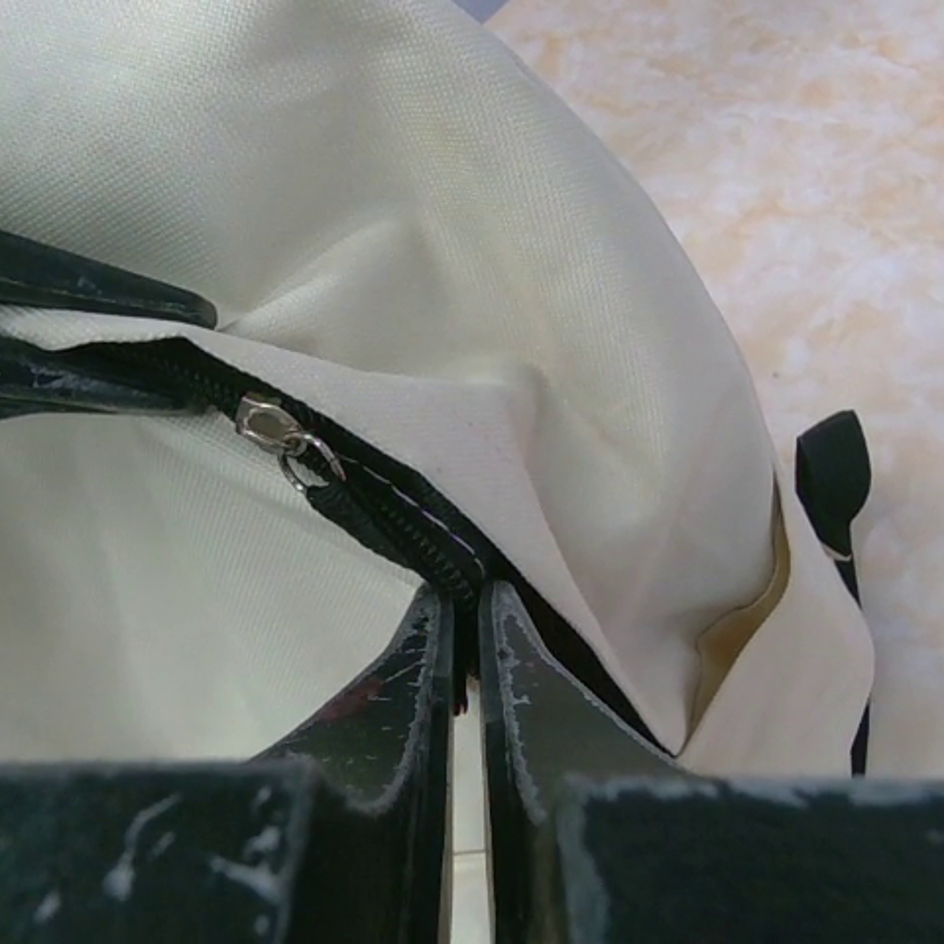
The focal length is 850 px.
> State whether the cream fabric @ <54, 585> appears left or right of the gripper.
Left
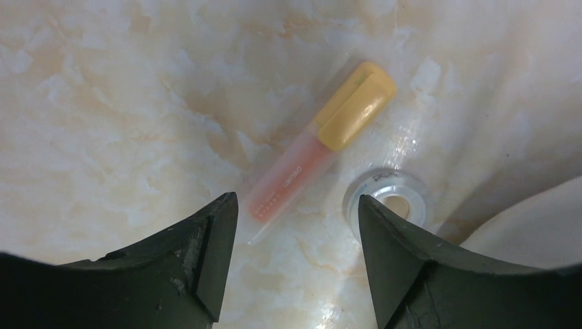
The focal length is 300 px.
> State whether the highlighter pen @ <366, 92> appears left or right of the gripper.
Right
